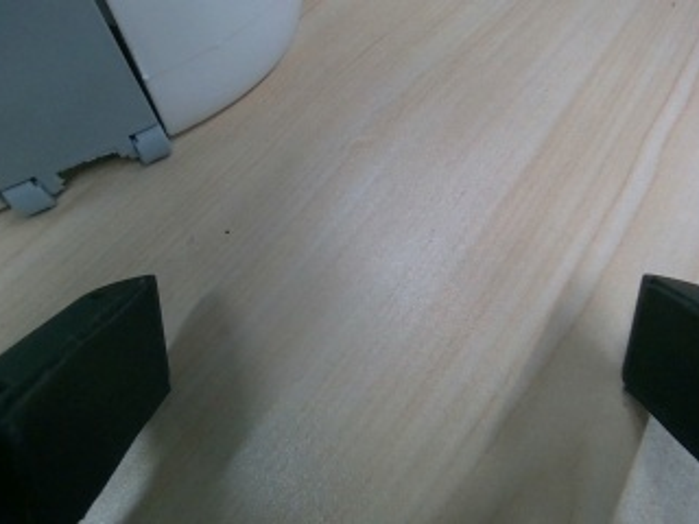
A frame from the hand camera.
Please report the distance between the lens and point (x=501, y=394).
9.8cm

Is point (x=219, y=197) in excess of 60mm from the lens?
yes

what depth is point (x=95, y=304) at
7.1cm

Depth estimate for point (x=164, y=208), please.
11.8cm

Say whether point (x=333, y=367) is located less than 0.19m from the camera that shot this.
yes

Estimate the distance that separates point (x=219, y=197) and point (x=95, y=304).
5.4cm

